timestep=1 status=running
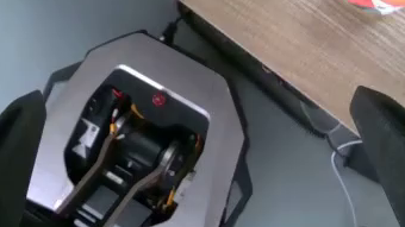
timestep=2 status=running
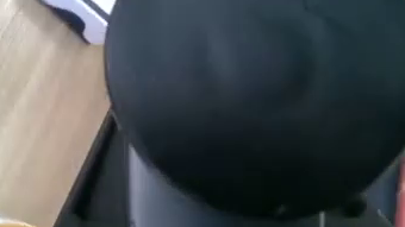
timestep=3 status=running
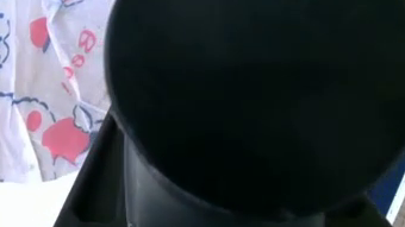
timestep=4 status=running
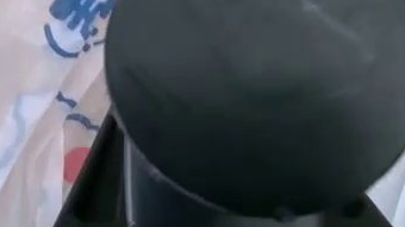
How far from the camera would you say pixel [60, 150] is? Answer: ~15.6 centimetres.
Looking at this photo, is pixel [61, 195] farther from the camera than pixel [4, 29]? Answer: Yes.
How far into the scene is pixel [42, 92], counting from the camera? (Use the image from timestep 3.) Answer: ~31.1 centimetres.
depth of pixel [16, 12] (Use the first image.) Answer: ~120.9 centimetres.
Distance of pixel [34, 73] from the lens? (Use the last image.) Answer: ~14.2 centimetres.
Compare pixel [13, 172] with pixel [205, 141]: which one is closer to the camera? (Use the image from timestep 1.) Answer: Pixel [13, 172].
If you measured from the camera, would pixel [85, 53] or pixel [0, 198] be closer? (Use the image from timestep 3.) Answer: Pixel [0, 198].
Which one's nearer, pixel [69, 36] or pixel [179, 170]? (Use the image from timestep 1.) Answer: Pixel [179, 170].
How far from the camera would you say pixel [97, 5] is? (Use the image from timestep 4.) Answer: ~14.6 centimetres.
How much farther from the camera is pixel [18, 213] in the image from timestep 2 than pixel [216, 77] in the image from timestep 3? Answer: 38.3 centimetres.
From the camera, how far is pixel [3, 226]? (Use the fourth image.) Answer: ~14.1 centimetres.
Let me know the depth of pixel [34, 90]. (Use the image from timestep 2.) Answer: ~45.1 centimetres.
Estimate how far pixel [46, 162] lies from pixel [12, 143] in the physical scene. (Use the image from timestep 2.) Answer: ~5.2 centimetres.
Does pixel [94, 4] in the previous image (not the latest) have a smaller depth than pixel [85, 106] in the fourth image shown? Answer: No.
